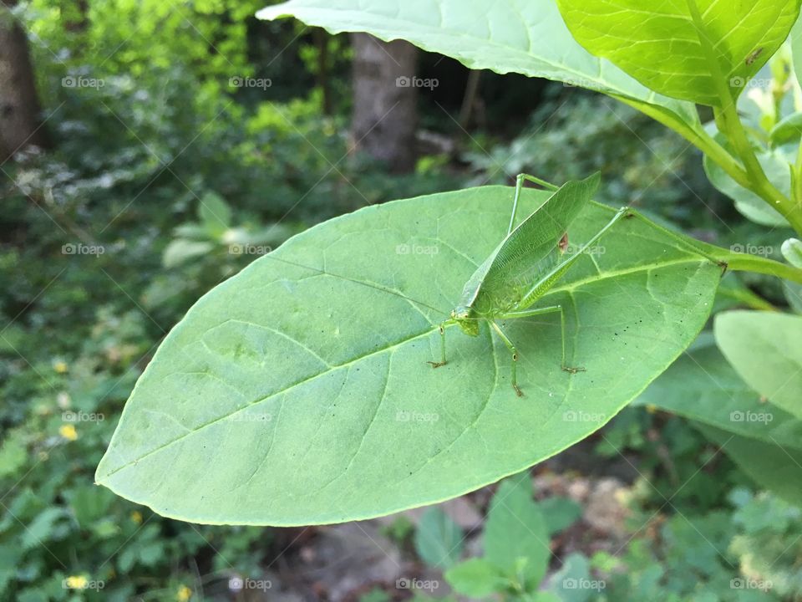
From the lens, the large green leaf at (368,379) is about one hundred sixty-seven millimetres away.
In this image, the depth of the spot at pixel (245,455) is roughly one hundred fifty-five millimetres.
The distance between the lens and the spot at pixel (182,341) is one hundred sixty-six millimetres.
